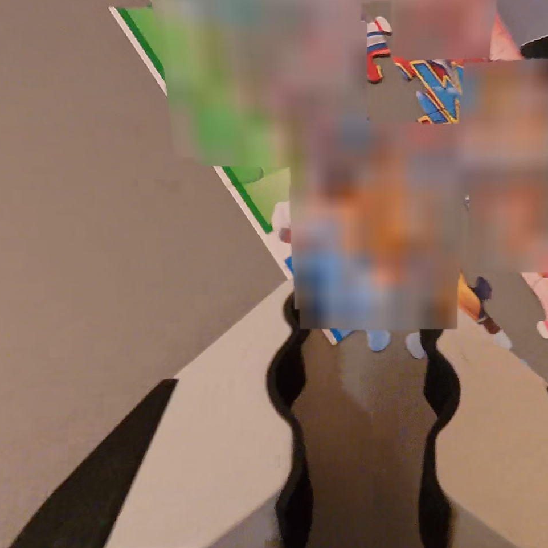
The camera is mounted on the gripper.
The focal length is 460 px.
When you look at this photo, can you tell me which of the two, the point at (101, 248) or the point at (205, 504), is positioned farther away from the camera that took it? point at (101, 248)
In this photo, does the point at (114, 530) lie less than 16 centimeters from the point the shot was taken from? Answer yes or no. Yes
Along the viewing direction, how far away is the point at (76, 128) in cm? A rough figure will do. 15
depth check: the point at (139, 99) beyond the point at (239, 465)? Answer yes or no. Yes
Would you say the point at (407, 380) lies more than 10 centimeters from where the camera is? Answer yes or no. Yes
